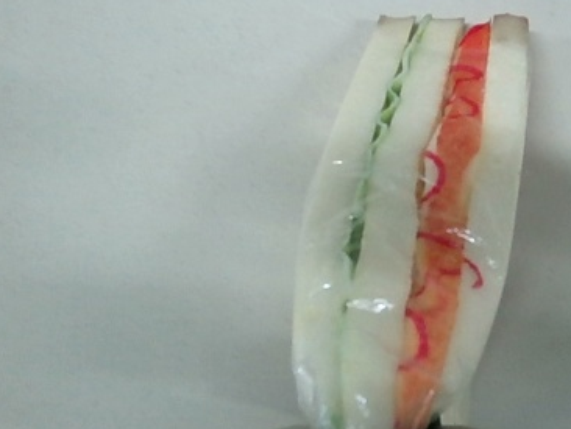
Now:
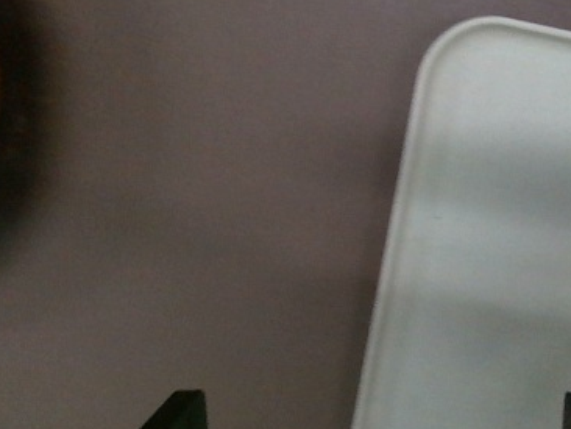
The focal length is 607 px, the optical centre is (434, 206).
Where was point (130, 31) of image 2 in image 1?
out of view
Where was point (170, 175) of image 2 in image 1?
out of view
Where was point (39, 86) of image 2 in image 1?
out of view
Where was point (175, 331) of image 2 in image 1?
out of view
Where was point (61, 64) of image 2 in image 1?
out of view
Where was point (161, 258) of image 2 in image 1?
out of view
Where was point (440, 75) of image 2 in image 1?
out of view
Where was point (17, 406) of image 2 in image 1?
out of view
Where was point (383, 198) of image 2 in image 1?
out of view
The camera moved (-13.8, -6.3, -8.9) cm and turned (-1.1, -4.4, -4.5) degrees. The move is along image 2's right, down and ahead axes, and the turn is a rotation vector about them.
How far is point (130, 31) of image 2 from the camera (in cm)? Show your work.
In image 1: out of view, so can't triangulate
Depth ≈ 30.3 cm
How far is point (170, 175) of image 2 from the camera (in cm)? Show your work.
In image 1: out of view, so can't triangulate
Depth ≈ 32.1 cm
